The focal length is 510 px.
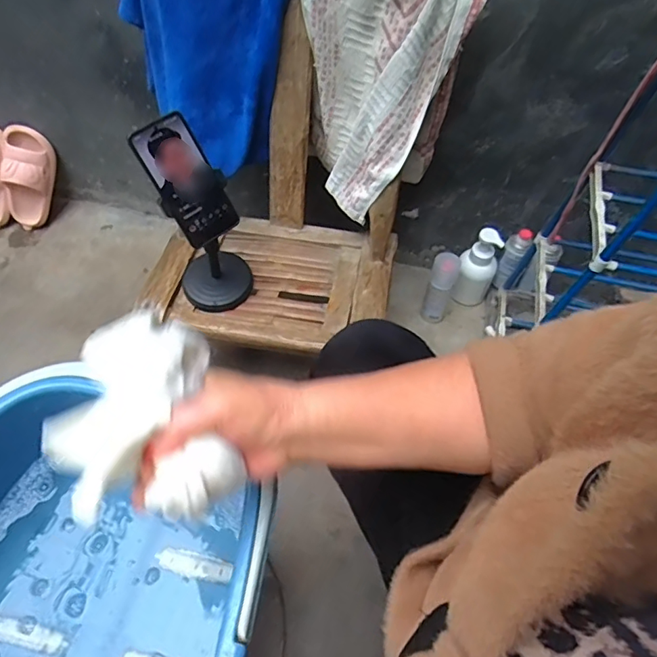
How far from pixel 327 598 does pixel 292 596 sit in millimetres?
56

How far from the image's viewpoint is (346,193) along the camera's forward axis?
0.855m

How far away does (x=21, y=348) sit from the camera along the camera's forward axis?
3.492ft

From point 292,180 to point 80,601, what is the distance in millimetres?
648

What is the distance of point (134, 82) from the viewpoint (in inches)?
38.06

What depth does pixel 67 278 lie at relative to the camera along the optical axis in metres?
1.194

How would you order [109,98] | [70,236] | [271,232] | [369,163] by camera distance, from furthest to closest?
1. [70,236]
2. [109,98]
3. [271,232]
4. [369,163]

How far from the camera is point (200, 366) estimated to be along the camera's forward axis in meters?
0.337

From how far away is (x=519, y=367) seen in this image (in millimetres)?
366

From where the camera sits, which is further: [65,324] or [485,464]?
[65,324]

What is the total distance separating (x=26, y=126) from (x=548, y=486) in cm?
130.2

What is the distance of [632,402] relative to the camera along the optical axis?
0.752ft

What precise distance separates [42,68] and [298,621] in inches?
43.67

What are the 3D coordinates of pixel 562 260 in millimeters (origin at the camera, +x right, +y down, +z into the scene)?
(499, -146, 1102)

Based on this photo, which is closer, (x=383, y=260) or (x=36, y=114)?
(x=383, y=260)

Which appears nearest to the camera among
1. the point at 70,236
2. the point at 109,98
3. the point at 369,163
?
the point at 369,163

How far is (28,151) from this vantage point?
44.65 inches

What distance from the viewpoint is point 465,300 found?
3.779 ft

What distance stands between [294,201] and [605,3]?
0.545m

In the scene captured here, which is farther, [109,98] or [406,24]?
[109,98]

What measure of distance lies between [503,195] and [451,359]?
0.726m

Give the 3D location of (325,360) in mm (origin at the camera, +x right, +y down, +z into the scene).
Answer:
(-3, 33, 533)

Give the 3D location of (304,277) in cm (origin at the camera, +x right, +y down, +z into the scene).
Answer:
(-4.0, -8.8, 86.7)
